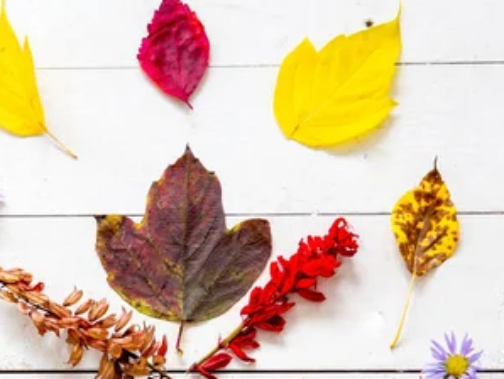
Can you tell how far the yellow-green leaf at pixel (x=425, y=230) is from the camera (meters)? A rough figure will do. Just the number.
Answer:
0.80
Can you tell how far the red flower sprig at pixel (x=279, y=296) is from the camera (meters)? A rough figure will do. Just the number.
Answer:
0.80
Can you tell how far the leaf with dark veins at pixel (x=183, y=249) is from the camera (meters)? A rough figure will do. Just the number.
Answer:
0.80
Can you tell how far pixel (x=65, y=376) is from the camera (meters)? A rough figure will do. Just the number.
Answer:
0.81
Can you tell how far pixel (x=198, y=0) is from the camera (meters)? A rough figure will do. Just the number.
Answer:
0.82
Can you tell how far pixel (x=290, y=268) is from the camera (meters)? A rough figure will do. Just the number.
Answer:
0.80
